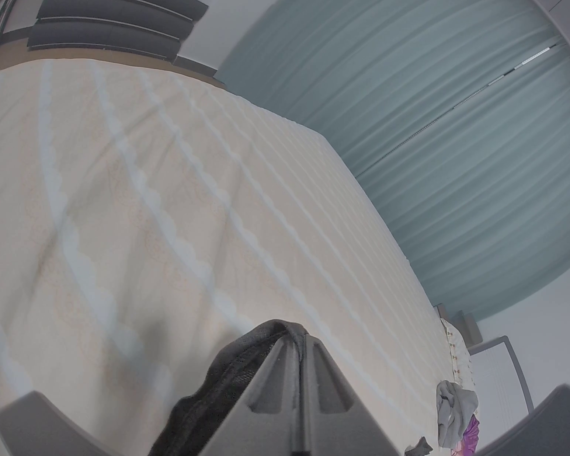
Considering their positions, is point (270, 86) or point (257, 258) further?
point (270, 86)

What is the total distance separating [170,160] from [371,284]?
16.83 inches

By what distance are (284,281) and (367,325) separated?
194mm

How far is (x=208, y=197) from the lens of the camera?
20.4 cm

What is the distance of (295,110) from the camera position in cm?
136.6

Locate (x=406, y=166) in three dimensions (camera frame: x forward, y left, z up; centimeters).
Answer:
(111.3, -80.9, 42.9)

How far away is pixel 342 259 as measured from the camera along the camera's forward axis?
1.153 feet

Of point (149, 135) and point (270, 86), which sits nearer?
point (149, 135)

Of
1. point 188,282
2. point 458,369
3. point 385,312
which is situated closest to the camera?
point 188,282

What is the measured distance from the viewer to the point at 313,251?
0.970 feet

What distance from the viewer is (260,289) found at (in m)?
0.185

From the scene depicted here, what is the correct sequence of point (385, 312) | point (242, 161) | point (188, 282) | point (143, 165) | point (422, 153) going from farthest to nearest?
point (422, 153) > point (385, 312) > point (242, 161) > point (143, 165) > point (188, 282)

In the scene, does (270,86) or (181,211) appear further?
(270,86)

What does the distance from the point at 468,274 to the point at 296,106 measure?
6.207 ft

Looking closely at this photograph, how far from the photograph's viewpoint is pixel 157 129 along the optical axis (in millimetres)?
198

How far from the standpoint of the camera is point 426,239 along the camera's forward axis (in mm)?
1178

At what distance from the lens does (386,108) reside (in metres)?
1.066

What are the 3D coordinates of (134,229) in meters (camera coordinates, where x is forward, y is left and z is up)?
(0.129, 0.118, 0.000)

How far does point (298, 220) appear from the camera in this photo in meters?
0.313

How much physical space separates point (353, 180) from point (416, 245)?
0.766 metres

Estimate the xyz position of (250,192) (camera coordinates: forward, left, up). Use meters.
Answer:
(0.261, 0.048, 0.048)

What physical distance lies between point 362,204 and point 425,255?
2.951 feet

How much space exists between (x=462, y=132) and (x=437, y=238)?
0.763 metres
